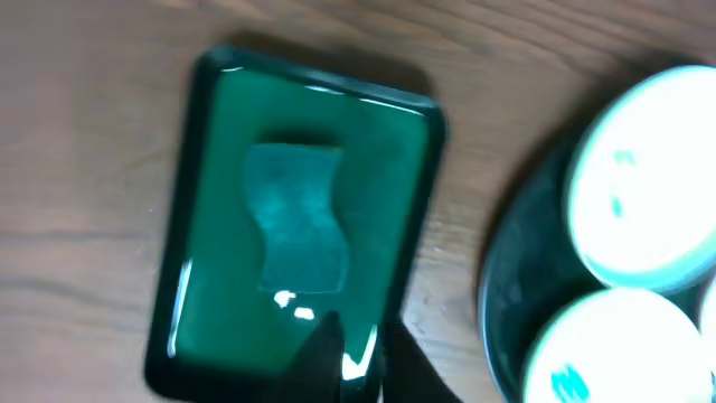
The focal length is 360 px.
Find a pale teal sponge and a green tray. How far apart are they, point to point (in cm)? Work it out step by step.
Pale teal sponge: pixel (298, 224), depth ≈ 28.0 cm
Green tray: pixel (178, 279), depth ≈ 29.8 cm
Difference across the image ≈ 11.2 cm
Depth difference = 29.8 - 28.0 = 1.8 cm
Total distance = √(difference across the image² + depth difference²) = √(11.2² + 1.8²) = 11.3 cm
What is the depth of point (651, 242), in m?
0.33
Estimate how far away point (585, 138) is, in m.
0.29
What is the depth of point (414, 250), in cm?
30.1
